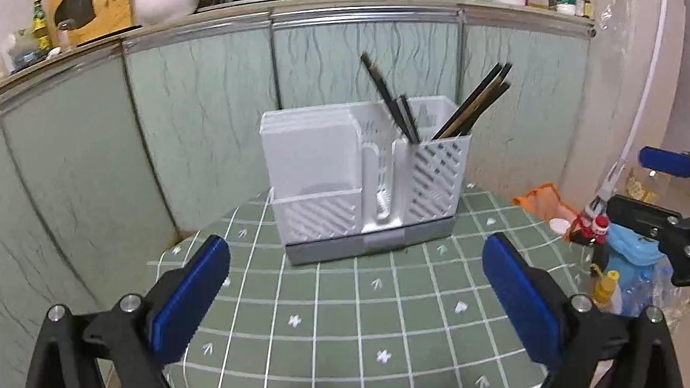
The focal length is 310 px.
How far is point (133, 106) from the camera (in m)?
0.722
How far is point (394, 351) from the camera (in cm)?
27.4
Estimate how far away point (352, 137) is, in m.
0.333
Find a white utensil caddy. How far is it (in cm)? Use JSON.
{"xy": [352, 189], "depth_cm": 35.6}
